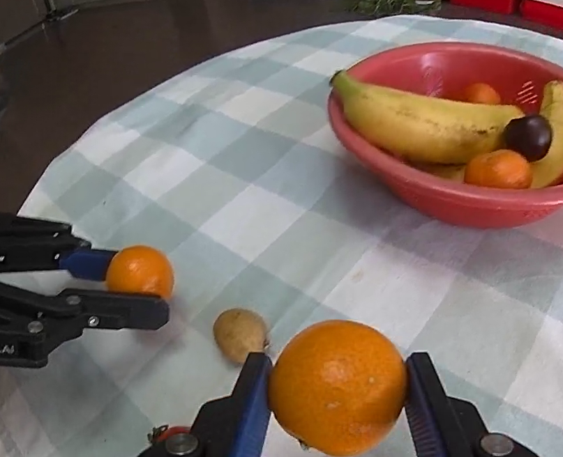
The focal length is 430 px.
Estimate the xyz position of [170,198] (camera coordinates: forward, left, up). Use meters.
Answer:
(0.317, 0.084, 0.023)

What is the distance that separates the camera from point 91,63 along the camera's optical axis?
2.410 metres

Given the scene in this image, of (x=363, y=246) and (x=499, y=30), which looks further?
(x=499, y=30)

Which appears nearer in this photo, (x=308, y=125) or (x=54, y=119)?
(x=308, y=125)

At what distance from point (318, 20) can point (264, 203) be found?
1.935 meters

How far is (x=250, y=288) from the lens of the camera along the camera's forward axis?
242mm

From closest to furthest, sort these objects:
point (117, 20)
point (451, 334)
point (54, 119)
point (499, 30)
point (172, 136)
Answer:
1. point (451, 334)
2. point (172, 136)
3. point (499, 30)
4. point (54, 119)
5. point (117, 20)

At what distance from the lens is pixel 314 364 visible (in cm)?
10.3

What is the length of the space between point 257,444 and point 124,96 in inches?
79.66

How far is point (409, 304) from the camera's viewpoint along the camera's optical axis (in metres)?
0.212

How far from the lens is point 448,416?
0.080m

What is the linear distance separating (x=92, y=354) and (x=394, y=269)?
184 mm

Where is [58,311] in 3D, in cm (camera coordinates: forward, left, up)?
(16.8, 9.9, -3.4)

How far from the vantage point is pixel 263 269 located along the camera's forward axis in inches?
9.81

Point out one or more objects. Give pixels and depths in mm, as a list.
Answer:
- orange (339,386): 99 mm

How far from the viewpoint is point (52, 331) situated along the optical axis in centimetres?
16.2

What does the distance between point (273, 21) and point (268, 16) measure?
10.8 centimetres

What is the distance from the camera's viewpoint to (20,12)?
14.184ft
